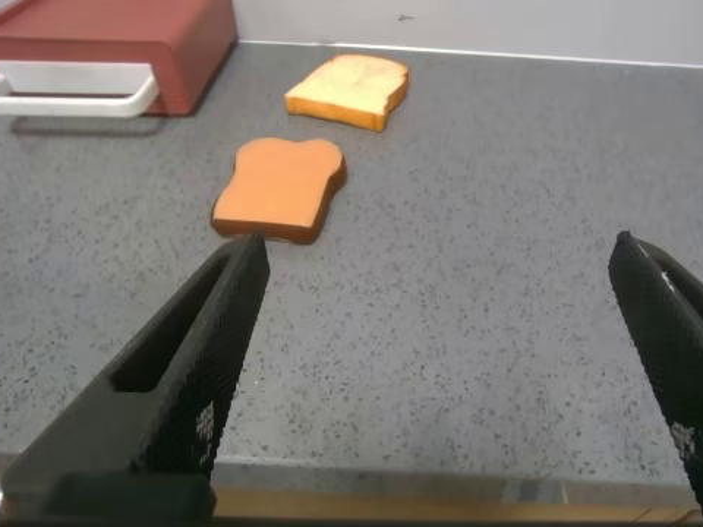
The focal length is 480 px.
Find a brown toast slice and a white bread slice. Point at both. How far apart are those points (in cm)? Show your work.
Brown toast slice: pixel (290, 173), depth ≈ 36.0 cm
White bread slice: pixel (352, 90), depth ≈ 45.2 cm
Offset in the image plane ≈ 10.5 cm
Depth offset = 45.2 - 36.0 = 9.2 cm
Total distance = √(offset in the image plane² + depth offset²) = √(10.5² + 9.2²) = 14.0 cm
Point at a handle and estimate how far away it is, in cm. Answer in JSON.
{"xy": [75, 79], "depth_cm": 41.3}
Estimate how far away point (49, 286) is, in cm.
30.5
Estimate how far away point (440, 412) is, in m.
0.25
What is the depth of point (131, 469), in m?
0.06
